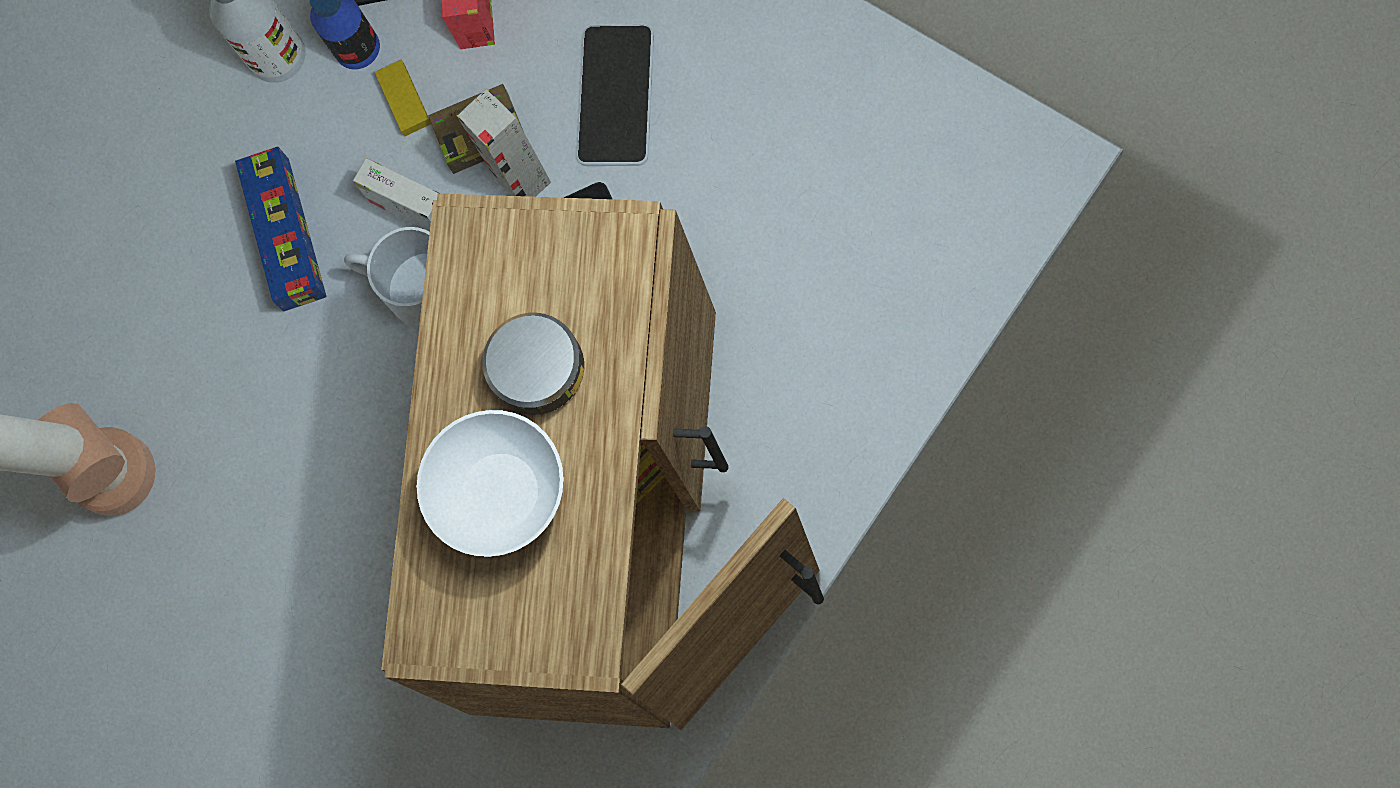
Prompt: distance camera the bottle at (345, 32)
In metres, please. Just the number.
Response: 2.26

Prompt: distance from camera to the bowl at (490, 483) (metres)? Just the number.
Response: 1.87

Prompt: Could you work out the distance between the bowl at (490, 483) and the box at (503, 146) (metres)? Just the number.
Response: 0.42

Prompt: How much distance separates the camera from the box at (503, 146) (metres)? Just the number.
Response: 2.13

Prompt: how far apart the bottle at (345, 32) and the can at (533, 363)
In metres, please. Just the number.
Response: 0.58

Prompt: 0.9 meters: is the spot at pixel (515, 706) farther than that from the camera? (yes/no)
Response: Yes.

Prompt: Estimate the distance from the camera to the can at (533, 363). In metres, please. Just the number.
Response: 1.85

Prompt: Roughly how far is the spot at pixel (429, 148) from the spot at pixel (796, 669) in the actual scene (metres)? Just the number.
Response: 0.96

